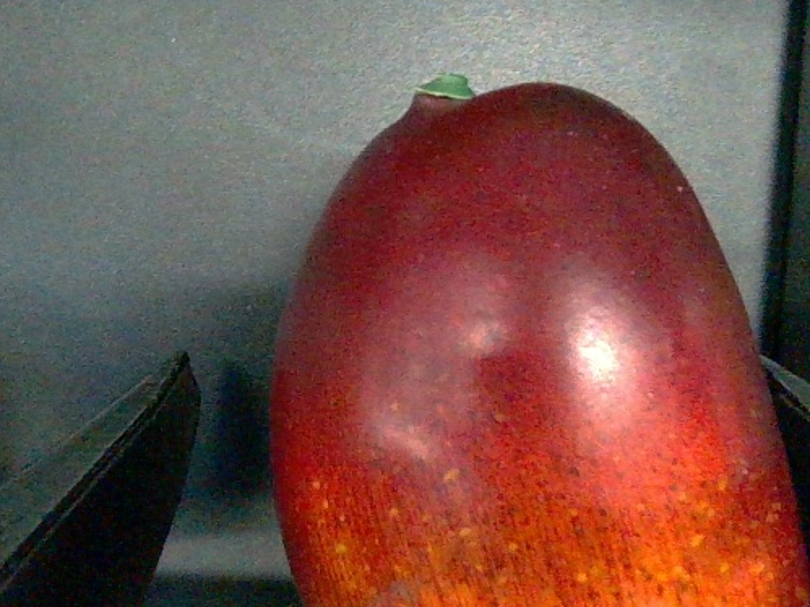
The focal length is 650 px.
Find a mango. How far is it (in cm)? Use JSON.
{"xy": [528, 380], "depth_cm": 6.5}
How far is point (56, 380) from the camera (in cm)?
11.2
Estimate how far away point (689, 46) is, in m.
0.12
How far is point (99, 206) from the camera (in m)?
0.12
